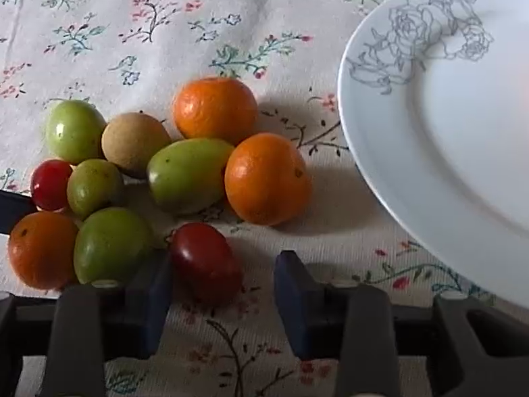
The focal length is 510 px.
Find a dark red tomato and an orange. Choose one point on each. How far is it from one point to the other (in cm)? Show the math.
Dark red tomato: at (205, 260), depth: about 15.8 cm
Orange: at (43, 250), depth: about 17.0 cm
Gap in the image plane: about 5.8 cm
Depth gap = 17.0 - 15.8 = 1.2 cm
Distance = sqrt(gap in the image plane^2 + depth gap^2) = sqrt(5.8^2 + 1.2^2) = 5.9 cm
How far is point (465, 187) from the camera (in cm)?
17.2
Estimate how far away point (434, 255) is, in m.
0.15
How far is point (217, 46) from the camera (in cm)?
26.0
